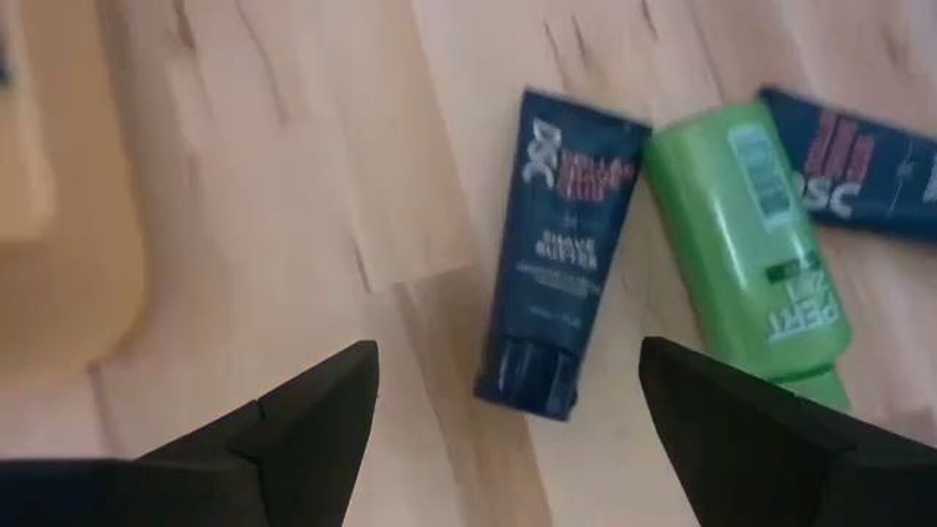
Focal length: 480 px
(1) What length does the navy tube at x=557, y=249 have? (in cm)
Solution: 9.3
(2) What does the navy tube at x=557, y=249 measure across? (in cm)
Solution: 3.3
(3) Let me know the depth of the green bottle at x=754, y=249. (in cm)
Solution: 13.4
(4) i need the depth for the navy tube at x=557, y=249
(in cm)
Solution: 13.9
